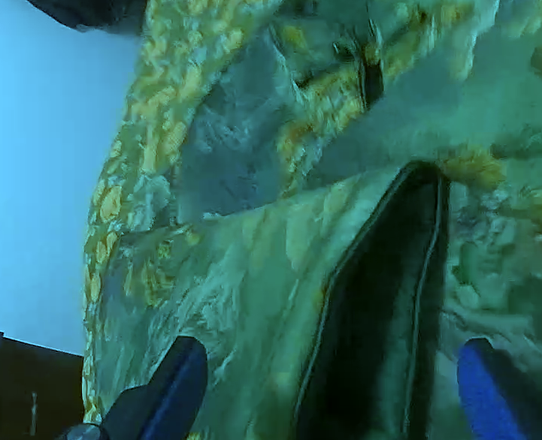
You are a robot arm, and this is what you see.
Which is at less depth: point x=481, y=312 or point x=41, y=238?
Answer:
Point x=481, y=312.
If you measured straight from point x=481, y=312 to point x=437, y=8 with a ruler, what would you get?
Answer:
157 millimeters.
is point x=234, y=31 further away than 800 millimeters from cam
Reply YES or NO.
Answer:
NO.
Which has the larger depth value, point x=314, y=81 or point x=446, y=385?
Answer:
Point x=314, y=81.
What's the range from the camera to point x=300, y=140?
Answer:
259 millimeters.
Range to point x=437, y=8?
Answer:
200 millimeters.
